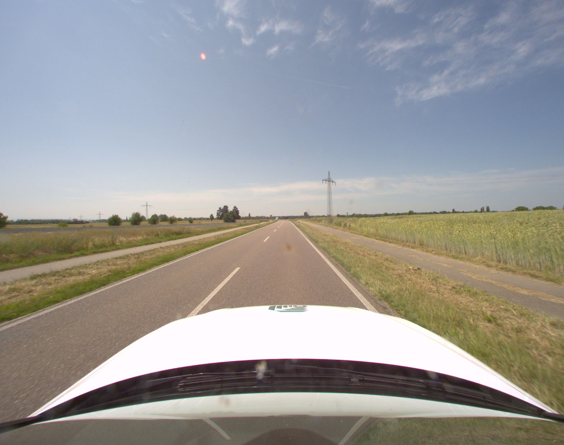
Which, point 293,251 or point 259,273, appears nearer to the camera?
point 259,273

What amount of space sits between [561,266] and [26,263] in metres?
19.6

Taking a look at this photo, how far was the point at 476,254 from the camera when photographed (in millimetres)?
10061

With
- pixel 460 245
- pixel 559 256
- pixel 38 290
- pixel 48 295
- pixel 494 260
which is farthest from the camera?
pixel 460 245

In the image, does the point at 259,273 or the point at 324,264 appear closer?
the point at 259,273

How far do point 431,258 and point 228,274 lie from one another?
345 inches

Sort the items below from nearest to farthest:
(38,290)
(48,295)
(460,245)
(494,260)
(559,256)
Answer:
(48,295)
(38,290)
(559,256)
(494,260)
(460,245)

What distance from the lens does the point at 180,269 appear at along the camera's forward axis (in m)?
7.47

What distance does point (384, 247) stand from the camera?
1400cm

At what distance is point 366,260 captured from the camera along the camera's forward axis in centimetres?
811

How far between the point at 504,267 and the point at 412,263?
105 inches

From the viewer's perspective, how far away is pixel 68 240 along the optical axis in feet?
43.9

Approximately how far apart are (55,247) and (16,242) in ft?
5.08

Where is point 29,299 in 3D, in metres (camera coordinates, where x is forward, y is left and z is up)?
(4.87, 5.12, -1.55)

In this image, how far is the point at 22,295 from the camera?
237 inches

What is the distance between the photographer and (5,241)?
443 inches

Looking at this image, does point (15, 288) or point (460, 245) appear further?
point (460, 245)

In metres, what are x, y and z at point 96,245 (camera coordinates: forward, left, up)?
(15.20, 11.85, -1.44)

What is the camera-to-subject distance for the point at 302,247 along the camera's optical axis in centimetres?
1223

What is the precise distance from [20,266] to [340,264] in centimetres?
1285

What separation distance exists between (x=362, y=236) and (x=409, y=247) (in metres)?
7.64

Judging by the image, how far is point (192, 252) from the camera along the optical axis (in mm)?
11530

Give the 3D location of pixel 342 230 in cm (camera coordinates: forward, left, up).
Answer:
(3033, -783, -94)
